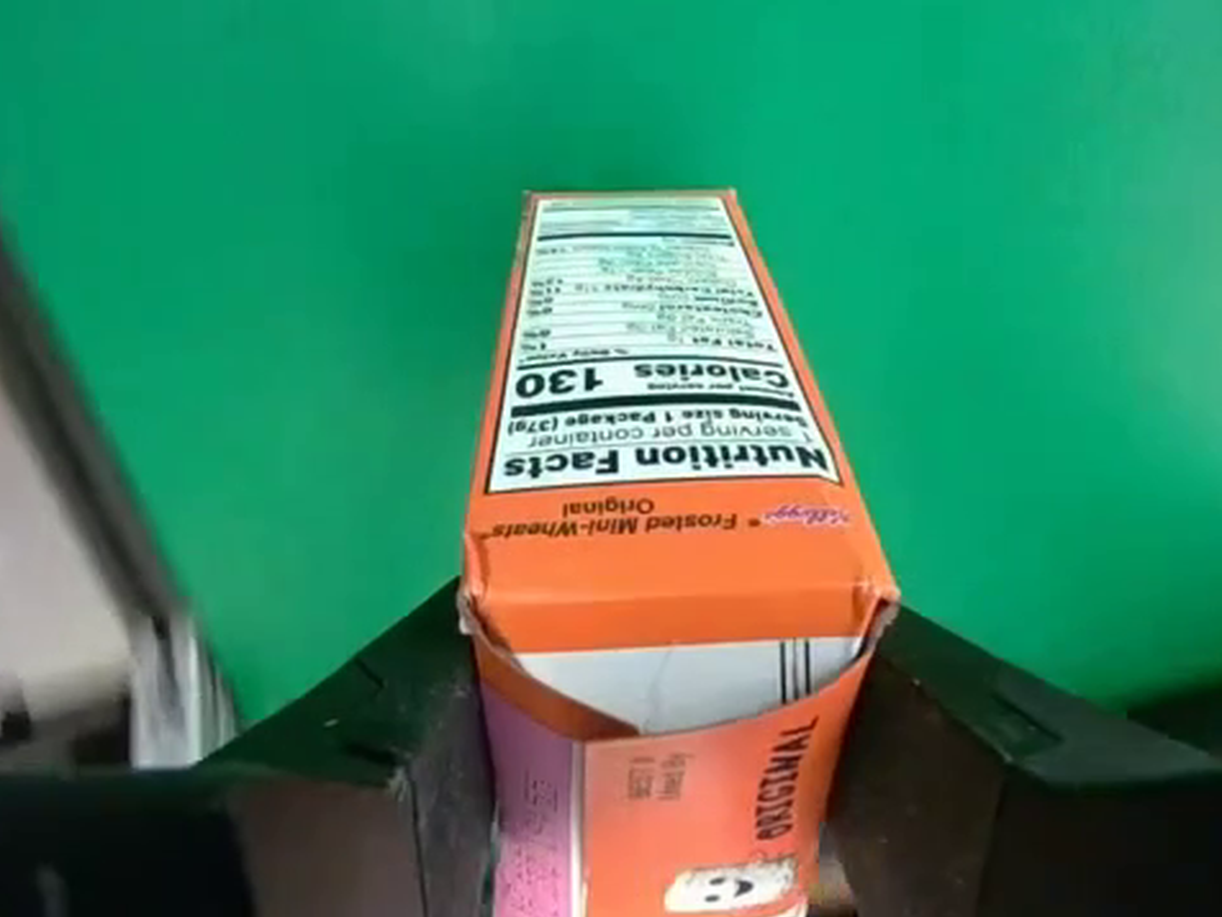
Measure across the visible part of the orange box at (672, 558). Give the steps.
Physical size ≈ 3.4 cm
Edges: (465, 558), (884, 558)
Size in the image = 884 − 465 = 419 px
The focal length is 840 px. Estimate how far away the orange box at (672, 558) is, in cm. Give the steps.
Distance = focal length × physical size / size in the image = 840 × 3.4 / 419 = 6.8 cm
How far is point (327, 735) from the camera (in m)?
0.062
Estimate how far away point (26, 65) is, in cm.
19.4
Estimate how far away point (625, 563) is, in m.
0.067
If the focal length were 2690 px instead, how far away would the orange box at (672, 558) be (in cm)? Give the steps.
Distance = focal length × physical size / size in the image = 2690 × 3.4 / 419 = 21.8 cm
